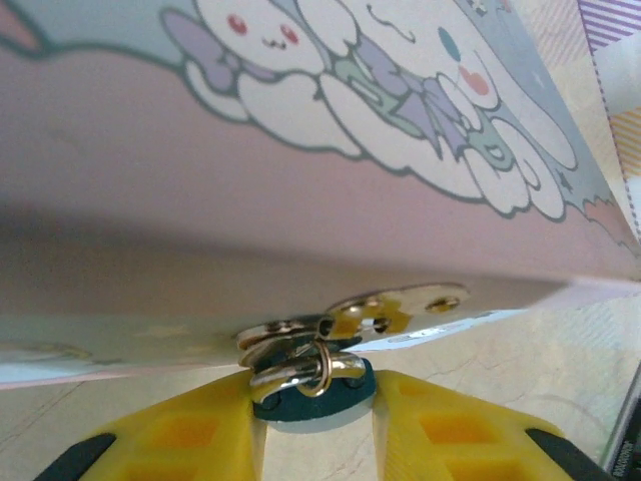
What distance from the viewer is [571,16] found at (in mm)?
433

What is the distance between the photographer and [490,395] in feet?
0.769

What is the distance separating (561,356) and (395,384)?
0.943 ft

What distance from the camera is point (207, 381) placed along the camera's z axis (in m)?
0.132

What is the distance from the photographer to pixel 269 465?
141mm

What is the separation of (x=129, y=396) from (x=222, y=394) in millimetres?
57

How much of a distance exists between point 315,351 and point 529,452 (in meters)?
0.039

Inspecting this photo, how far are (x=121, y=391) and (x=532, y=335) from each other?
0.267 m

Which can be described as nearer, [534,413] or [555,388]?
[534,413]

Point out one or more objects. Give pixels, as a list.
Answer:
- tin (301, 150)

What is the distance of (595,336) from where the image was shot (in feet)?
1.148

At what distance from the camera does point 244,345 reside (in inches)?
3.12

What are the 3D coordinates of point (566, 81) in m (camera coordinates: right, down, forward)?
(0.256, -0.163, 0.395)

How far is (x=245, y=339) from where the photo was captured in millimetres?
78

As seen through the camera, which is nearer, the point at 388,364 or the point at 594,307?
the point at 388,364

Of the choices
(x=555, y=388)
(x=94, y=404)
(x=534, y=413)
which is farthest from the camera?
(x=555, y=388)

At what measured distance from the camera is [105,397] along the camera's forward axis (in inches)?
4.44

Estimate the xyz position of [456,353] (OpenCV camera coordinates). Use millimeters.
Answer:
(79, 62, 219)
